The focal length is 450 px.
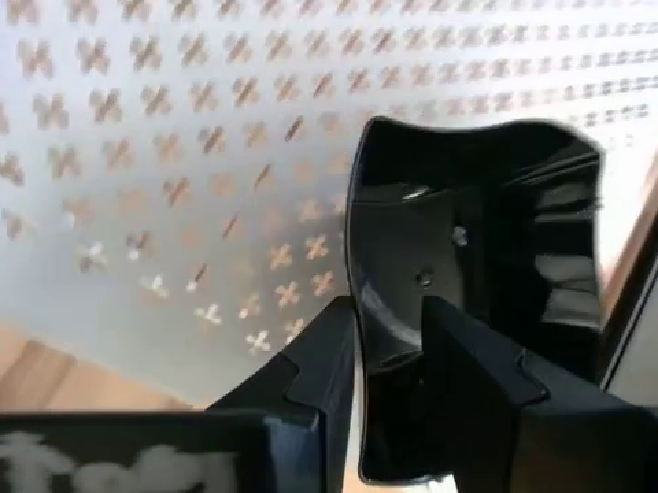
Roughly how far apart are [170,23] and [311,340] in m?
0.086

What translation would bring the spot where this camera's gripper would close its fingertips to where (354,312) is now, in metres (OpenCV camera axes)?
(-0.012, -0.004, -0.013)

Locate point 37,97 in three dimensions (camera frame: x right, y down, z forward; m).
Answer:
(-0.065, -0.033, 0.102)

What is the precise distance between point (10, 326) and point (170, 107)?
2.46 inches

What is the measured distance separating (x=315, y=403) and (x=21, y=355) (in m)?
0.239

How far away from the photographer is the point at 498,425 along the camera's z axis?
0.064m

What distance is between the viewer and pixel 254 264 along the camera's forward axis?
4.91 inches

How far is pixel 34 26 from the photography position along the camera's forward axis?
10.1 cm

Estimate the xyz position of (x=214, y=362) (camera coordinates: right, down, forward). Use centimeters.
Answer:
(-3.1, 3.1, 12.3)

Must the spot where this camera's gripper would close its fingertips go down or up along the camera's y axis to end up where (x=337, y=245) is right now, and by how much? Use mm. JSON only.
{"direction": "up", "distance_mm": 18}

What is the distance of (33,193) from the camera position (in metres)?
0.104

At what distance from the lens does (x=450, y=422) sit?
8.5 cm

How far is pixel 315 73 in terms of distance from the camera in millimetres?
127

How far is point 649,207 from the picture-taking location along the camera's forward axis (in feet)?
1.420

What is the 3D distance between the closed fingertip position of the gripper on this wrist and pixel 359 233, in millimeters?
33

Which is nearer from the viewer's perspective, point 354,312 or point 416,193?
point 354,312

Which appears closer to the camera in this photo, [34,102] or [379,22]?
[34,102]

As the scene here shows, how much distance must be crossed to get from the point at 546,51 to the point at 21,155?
168mm

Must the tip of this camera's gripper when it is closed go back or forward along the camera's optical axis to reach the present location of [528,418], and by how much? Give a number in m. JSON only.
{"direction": "back", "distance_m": 0.053}

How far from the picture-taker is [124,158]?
11.0 cm

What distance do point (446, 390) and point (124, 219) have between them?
0.084 meters

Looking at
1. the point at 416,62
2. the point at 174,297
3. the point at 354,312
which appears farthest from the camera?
the point at 416,62

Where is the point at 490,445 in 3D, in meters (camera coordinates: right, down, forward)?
(0.025, 0.031, 0.067)

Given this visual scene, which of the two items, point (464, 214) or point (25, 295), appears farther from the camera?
point (464, 214)

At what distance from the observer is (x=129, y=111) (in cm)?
11.0

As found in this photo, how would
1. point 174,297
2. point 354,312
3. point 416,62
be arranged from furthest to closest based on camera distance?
point 416,62
point 174,297
point 354,312

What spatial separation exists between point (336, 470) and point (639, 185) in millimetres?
187
